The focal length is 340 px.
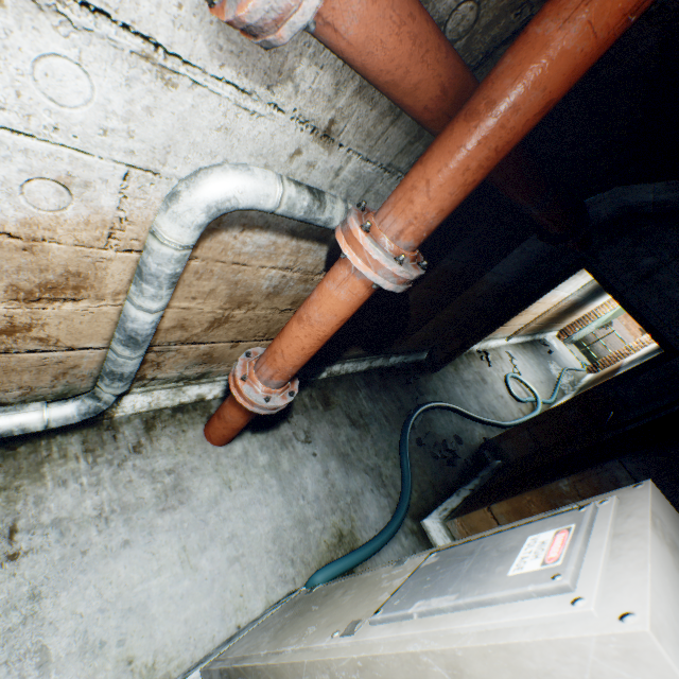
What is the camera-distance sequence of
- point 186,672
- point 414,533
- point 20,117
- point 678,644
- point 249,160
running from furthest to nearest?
point 414,533 → point 186,672 → point 249,160 → point 20,117 → point 678,644

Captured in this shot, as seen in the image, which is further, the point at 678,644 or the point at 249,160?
the point at 249,160

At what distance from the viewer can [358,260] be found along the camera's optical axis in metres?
1.25

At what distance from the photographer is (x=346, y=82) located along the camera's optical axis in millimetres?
1104

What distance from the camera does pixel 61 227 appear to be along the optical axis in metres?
1.07

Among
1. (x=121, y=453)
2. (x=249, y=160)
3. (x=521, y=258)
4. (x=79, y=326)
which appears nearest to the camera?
(x=249, y=160)

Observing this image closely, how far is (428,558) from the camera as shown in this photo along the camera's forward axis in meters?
1.14

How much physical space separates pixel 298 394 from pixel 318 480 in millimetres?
756

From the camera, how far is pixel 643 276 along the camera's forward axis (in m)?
3.23

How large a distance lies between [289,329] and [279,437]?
131 cm

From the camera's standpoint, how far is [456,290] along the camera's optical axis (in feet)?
10.8

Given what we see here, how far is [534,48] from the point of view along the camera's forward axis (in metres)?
0.91

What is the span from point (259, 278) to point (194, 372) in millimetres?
912

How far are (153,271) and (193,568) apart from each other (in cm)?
163

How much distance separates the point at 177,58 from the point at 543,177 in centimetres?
187

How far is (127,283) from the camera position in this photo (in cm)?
138

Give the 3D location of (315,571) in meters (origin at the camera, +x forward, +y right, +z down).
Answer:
(2.16, -0.15, 1.48)

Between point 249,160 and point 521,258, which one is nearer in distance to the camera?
point 249,160

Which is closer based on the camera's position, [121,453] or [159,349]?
[159,349]

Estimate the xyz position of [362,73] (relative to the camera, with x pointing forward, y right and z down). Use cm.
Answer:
(96, 6, -75)

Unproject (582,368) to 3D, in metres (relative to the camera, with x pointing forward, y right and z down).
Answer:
(10.55, 7.56, 0.91)

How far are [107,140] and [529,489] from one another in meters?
3.08

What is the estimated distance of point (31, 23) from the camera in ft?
2.31
